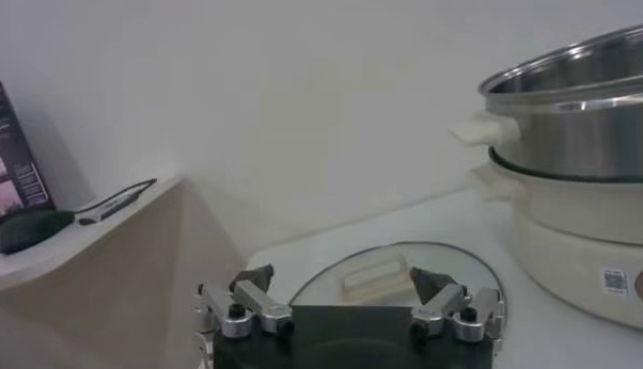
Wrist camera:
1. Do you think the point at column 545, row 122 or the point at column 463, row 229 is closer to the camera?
point at column 545, row 122
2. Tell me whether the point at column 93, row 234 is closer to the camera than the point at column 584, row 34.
Yep
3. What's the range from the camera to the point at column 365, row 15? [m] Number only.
0.583
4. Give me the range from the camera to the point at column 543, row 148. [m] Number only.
0.290
